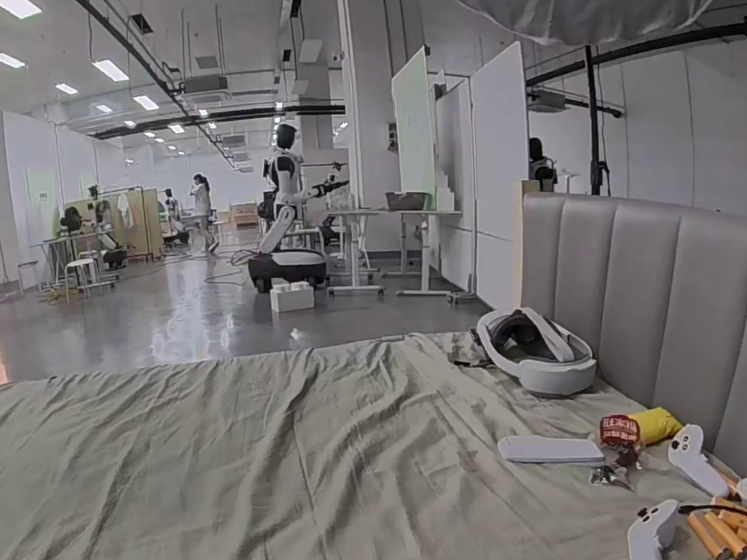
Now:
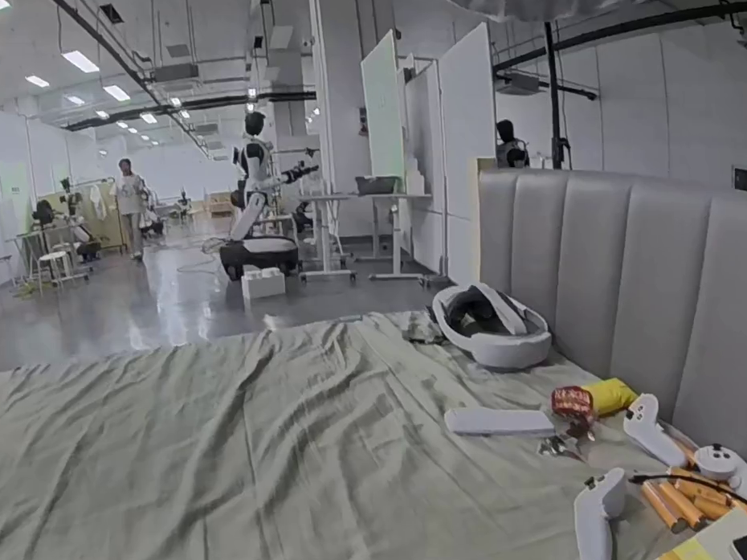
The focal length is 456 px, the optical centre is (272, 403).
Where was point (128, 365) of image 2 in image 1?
[169, 379]
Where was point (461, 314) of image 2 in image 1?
[505, 337]
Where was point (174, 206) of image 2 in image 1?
[200, 216]
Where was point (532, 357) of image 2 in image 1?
[579, 384]
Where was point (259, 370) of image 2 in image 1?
[306, 390]
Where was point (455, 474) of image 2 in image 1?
[512, 503]
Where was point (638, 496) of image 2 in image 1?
[686, 526]
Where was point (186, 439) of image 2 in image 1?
[238, 459]
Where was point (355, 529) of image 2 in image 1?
[419, 558]
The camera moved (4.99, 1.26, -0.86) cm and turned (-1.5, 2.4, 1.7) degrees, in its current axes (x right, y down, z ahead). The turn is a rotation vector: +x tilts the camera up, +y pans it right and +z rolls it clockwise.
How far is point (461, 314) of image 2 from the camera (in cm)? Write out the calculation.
In image 1: (505, 337)
Lens distortion: too large to triangulate
Estimated depth ≈ 87.7 cm
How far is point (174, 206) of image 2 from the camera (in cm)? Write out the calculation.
In image 1: (200, 216)
Lens distortion: too large to triangulate
Estimated depth ≈ 625.1 cm
